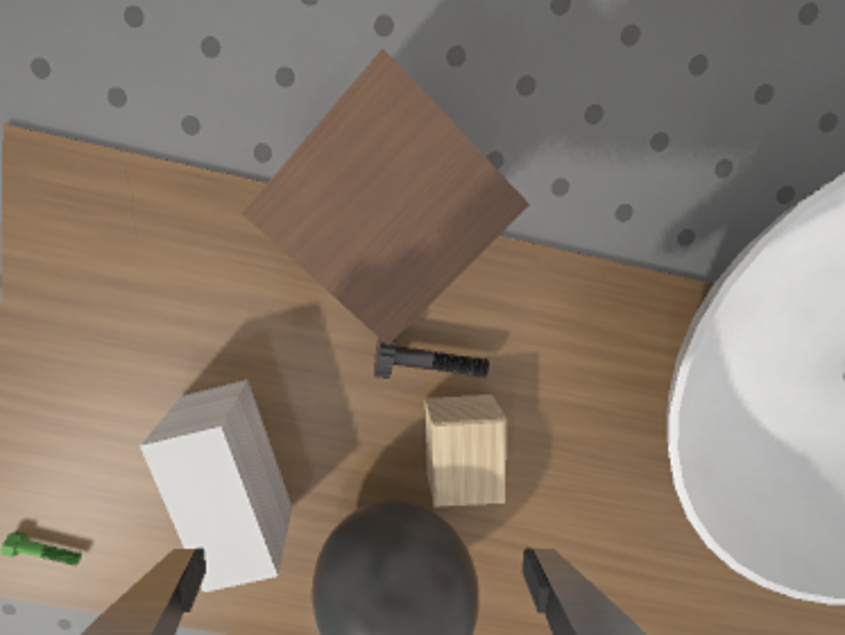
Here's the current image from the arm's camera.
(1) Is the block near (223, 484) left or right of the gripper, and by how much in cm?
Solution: left by 5.1
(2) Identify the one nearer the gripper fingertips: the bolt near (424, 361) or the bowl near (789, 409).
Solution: bolt
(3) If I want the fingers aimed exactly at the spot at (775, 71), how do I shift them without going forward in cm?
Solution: right by 14.9 and up by 13.6
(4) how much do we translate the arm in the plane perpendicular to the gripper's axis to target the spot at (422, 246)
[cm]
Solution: right by 1.6 and up by 8.1
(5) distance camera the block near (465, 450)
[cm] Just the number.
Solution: 19.3
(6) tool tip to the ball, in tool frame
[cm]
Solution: right by 1.1, down by 3.8 and forward by 2.5
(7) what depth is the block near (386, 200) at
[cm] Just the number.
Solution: 13.5
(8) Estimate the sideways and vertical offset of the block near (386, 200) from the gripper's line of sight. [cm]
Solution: right by 0.6 and up by 9.3
